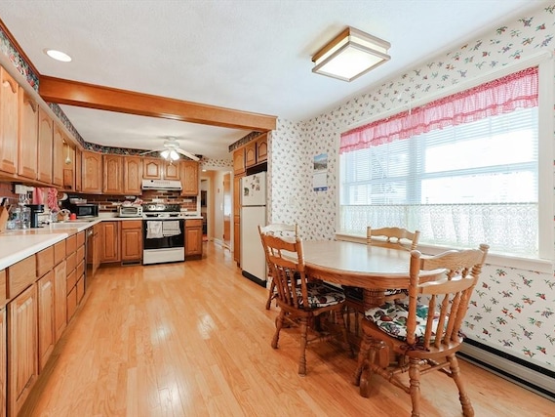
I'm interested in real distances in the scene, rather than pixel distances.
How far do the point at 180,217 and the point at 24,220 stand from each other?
2.70 metres

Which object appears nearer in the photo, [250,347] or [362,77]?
[250,347]

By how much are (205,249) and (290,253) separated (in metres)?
5.07

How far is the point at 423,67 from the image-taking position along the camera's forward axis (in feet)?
7.61

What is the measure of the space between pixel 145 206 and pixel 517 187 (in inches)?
219

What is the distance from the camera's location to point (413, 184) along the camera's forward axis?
2442 millimetres

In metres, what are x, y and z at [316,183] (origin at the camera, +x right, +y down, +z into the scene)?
(0.51, -0.34, 3.56)

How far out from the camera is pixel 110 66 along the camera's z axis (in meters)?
2.18

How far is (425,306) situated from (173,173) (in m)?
4.92

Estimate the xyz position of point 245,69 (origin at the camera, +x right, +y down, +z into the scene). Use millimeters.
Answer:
(-290, -1220, 2314)

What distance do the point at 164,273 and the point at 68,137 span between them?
7.78 ft

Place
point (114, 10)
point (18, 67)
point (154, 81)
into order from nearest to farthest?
point (114, 10) → point (18, 67) → point (154, 81)

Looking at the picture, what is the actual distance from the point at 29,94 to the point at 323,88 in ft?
8.68

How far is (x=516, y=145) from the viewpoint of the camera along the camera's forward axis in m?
1.82

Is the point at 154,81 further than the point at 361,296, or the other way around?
the point at 154,81

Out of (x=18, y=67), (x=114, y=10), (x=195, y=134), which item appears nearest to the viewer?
(x=114, y=10)

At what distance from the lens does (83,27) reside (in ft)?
5.64

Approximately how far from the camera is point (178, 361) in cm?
184

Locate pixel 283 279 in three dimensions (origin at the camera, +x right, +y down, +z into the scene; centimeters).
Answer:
(4, 50, 186)

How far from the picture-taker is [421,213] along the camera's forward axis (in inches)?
92.9

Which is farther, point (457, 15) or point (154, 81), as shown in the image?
point (154, 81)

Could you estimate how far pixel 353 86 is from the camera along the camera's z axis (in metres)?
2.73

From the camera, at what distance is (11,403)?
1123mm
